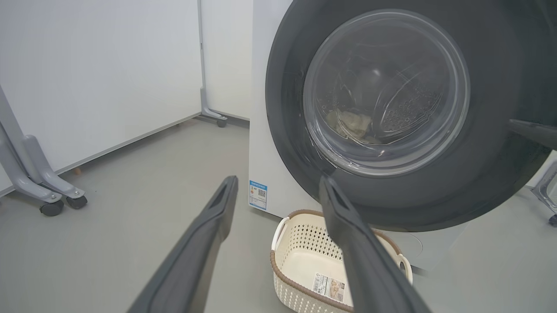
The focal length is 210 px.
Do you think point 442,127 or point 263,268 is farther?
point 263,268

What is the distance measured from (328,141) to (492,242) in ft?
2.428

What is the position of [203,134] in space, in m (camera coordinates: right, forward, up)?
(-0.460, 1.322, 0.100)

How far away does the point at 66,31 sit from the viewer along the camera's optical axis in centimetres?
72.0

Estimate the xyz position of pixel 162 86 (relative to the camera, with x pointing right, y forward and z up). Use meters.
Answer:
(-0.638, 1.165, 0.359)

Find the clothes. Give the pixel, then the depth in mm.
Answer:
[348, 123], 543 mm

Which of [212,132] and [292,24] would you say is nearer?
[292,24]

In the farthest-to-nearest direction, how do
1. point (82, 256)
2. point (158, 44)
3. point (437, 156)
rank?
point (158, 44)
point (82, 256)
point (437, 156)

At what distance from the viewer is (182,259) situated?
6.4 cm

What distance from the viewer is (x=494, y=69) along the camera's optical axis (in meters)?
0.328

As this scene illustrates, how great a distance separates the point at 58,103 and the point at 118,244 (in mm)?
593

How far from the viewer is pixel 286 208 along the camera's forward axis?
0.692 meters

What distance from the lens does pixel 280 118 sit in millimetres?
524

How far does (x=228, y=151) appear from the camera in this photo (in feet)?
3.808

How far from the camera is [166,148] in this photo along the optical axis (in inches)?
45.08

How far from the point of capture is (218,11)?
1.207 m

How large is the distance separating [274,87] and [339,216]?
1.491ft

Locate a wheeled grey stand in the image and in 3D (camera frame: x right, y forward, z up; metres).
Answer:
(43, 182), at (-0.878, 0.754, -0.117)

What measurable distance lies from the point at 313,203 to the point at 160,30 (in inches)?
44.11
